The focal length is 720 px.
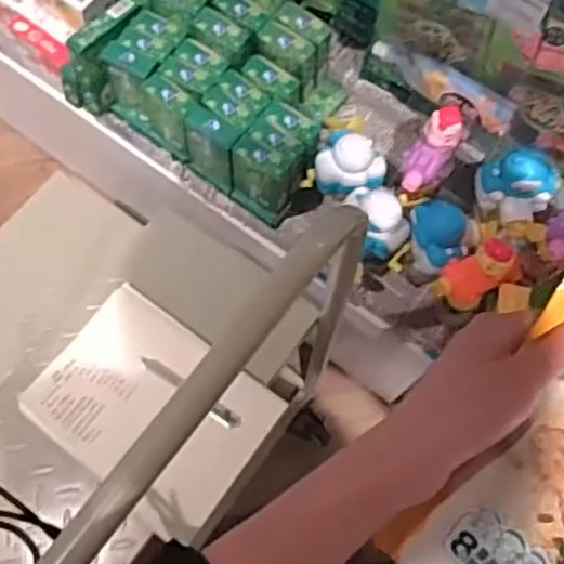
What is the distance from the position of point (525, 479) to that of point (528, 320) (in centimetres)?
7.5

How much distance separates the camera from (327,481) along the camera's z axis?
32.1 centimetres

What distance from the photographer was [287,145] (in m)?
0.891

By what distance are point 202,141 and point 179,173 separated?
133 mm

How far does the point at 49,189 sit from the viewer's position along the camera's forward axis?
118.2cm

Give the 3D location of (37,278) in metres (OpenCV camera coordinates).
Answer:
(-0.399, -0.007, 1.168)

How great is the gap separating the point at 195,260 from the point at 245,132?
179 mm

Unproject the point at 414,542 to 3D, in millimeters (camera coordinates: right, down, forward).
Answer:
(67, 132, 382)

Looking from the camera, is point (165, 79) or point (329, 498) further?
point (165, 79)

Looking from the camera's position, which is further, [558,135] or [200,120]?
[200,120]

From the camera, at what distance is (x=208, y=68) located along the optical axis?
925 millimetres

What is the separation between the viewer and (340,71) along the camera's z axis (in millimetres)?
993

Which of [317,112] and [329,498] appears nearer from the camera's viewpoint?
[329,498]

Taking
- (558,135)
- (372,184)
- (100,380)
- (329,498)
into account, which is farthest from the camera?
(372,184)

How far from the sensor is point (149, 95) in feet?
2.994

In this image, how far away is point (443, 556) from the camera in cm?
37.5

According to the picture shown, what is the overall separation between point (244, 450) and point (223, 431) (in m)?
0.033

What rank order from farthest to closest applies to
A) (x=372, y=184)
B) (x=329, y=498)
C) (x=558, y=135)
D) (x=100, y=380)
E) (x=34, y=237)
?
(x=34, y=237), (x=372, y=184), (x=100, y=380), (x=558, y=135), (x=329, y=498)

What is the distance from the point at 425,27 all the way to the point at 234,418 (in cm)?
47.1

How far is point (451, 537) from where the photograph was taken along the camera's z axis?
14.71 inches

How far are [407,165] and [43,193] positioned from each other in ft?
2.153

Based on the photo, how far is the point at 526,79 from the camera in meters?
0.706

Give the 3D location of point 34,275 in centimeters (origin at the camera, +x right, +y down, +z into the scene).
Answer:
(-40.5, -1.2, 116.9)
